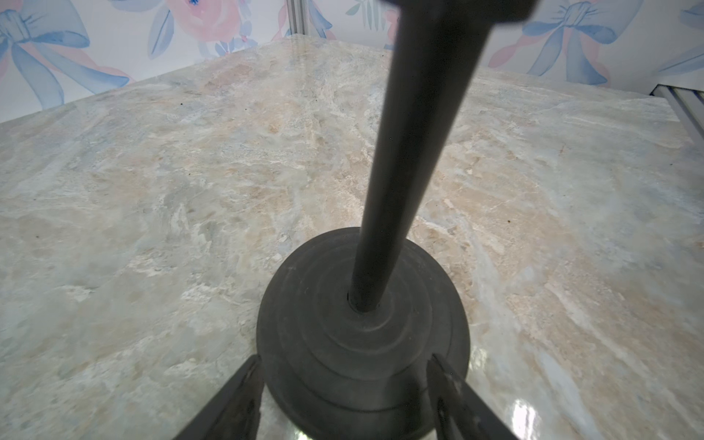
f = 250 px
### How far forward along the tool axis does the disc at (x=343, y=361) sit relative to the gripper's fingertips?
Looks like 0.009 m.

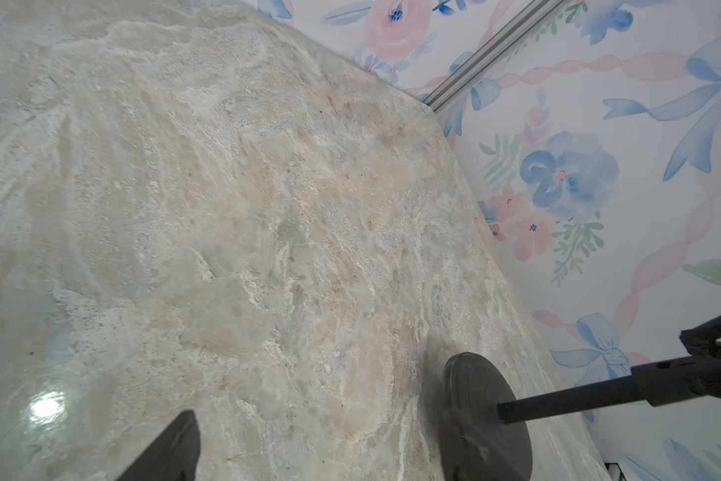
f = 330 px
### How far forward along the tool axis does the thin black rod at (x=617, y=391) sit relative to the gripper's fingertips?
Looks like 0.106 m.

